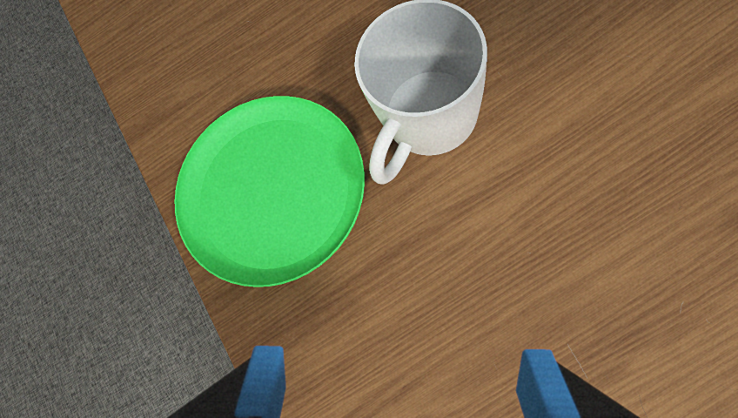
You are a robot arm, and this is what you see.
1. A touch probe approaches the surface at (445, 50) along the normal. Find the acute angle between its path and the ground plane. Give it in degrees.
~6 deg.
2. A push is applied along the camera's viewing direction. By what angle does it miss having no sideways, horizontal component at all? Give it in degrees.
~20 deg.
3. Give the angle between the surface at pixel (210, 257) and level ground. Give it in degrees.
~32 deg.
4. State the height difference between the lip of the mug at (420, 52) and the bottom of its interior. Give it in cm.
~8.0 centimeters.
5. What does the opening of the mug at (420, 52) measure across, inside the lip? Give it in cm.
~8.2 centimeters.
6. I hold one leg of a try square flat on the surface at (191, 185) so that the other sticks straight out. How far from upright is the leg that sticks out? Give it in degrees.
~30 deg.
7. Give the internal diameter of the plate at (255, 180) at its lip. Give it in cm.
~15.6 centimeters.
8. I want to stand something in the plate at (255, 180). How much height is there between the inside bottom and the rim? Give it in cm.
~1.3 centimeters.
